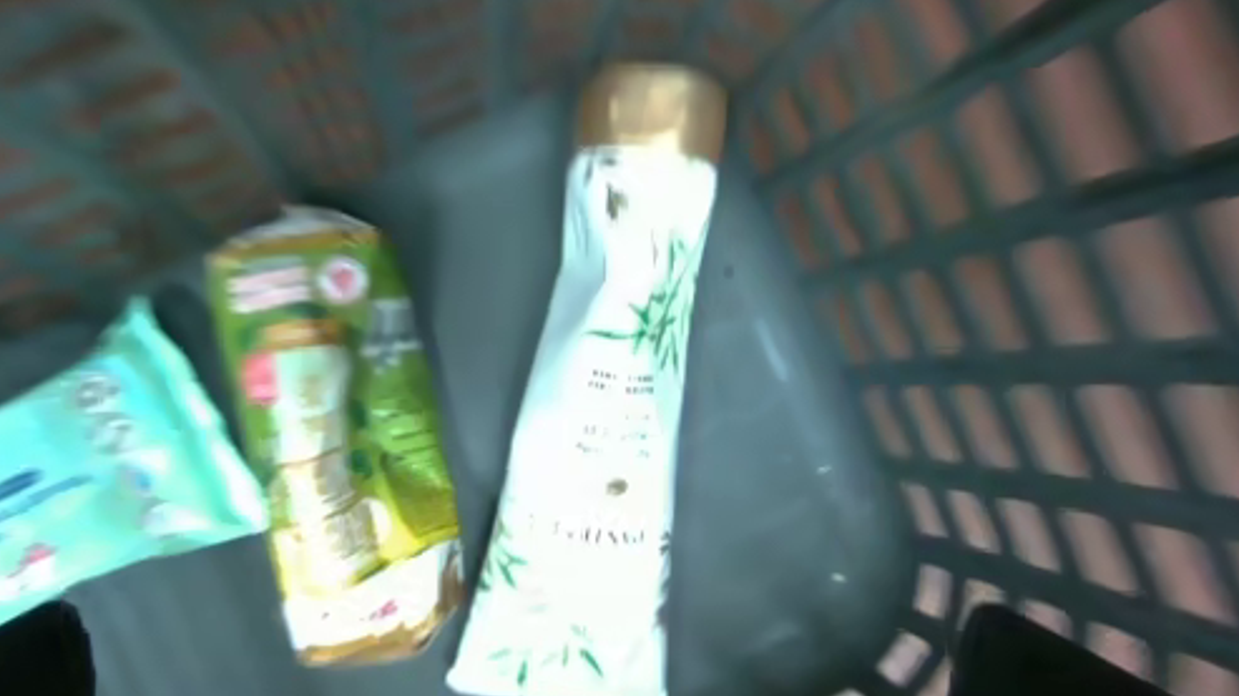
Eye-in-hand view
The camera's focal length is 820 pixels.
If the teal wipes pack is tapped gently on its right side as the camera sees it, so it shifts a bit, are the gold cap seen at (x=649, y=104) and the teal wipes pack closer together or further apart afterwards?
further apart
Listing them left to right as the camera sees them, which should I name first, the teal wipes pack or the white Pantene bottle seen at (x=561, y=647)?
the teal wipes pack
